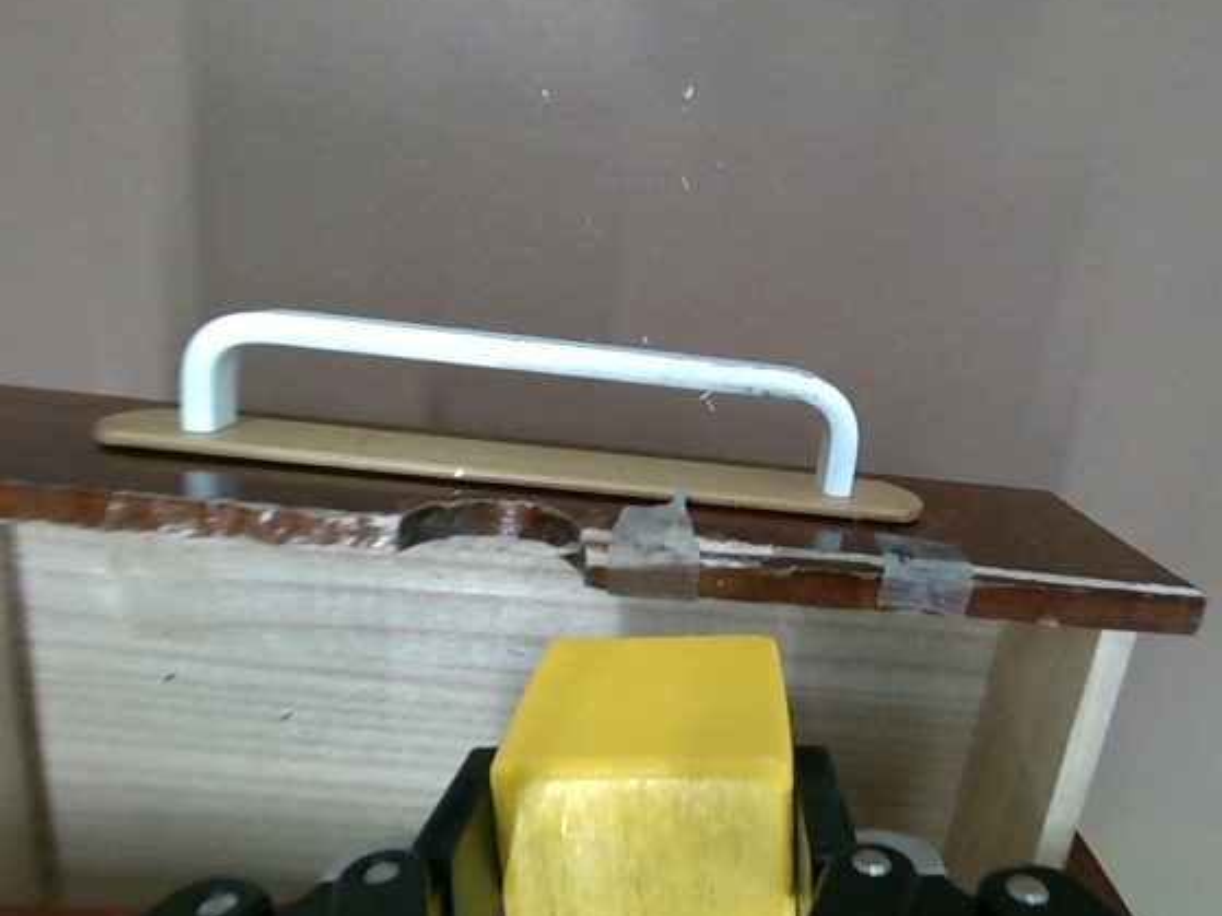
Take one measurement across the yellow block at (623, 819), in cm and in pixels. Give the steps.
Actual size ~ 4.7 cm
Opposite edges: (494, 824), (795, 814)
Size in pixels = sqrt((795 - 494)**2 + (824 - 814)**2) = 301 px
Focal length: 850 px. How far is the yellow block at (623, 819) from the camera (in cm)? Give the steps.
Depth = focal length * actual size / size in pixels = 850 * 4.7 / 301 = 13.3 cm
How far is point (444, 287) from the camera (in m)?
0.338
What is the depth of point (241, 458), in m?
0.197
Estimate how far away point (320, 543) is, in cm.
17.4
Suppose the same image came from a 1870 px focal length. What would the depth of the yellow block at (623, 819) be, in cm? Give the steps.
Depth = focal length * actual size / size in pixels = 1870 * 4.7 / 301 = 29.2 cm
